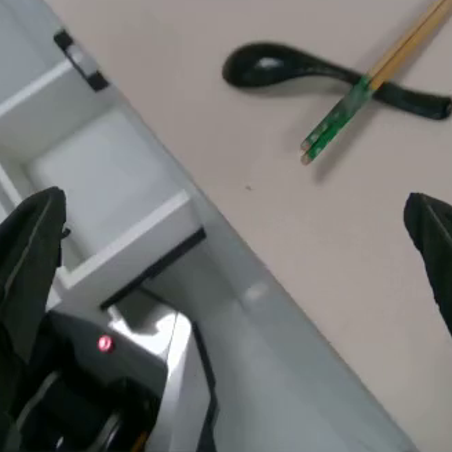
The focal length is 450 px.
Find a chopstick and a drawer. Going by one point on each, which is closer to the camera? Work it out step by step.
Chopstick: at (324, 132), depth ≈ 32.6 cm
Drawer: at (61, 138), depth ≈ 82.0 cm
Comparison: 32.6 < 82.0
Answer: chopstick
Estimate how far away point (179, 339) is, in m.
0.87
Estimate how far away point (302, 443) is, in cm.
95.4
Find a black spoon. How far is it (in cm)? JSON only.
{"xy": [263, 64], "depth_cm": 34.8}
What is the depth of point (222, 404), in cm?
100.1
